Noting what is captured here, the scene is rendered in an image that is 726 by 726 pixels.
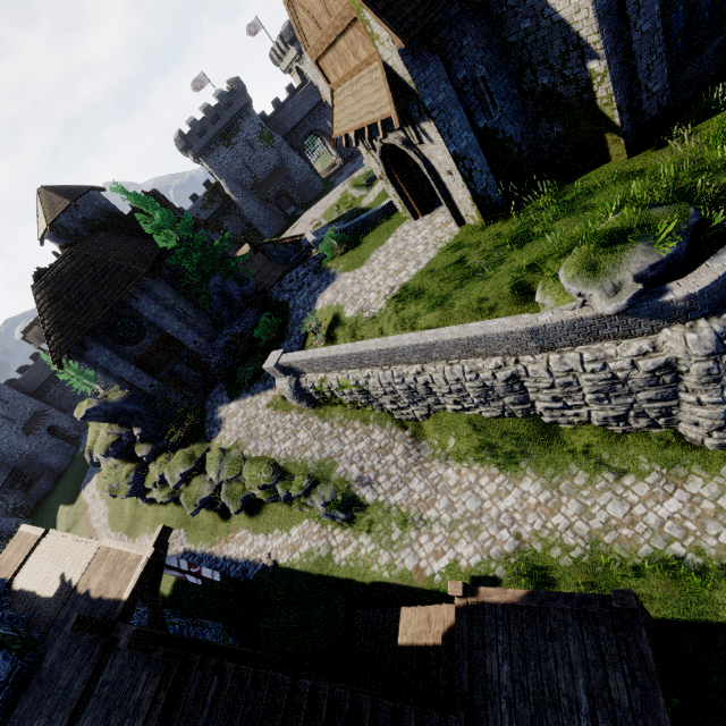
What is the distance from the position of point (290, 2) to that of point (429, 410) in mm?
14416

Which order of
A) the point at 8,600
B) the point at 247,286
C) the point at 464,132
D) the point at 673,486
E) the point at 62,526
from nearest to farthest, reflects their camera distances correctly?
the point at 673,486, the point at 464,132, the point at 8,600, the point at 247,286, the point at 62,526

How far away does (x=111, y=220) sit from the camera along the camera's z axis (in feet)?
94.7

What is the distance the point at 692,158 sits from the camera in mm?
9070

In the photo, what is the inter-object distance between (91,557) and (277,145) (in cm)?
5494

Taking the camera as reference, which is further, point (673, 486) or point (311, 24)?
point (311, 24)

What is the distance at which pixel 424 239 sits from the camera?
15.2 meters

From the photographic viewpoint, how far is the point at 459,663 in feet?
22.7

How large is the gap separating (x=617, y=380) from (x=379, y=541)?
9174 mm

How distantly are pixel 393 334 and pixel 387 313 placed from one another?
940 millimetres

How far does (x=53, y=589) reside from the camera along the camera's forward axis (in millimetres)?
12961

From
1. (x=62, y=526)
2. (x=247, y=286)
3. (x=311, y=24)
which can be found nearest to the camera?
(x=311, y=24)

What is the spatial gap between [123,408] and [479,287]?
71.8ft

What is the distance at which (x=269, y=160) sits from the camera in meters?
52.6

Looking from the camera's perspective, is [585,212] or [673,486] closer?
[673,486]

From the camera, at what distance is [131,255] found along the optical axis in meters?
21.9

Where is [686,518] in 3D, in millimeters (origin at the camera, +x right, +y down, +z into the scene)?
(7772, 3743, 8711)

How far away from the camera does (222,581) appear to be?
49.4 feet

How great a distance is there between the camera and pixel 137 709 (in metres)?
7.13

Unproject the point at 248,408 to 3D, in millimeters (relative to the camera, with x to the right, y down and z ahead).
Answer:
(-6370, 2567, 20281)

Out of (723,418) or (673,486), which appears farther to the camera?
(673,486)

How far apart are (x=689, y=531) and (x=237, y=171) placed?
5903 cm

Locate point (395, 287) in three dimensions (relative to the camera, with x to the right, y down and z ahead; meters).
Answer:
(1.27, -2.97, 14.30)
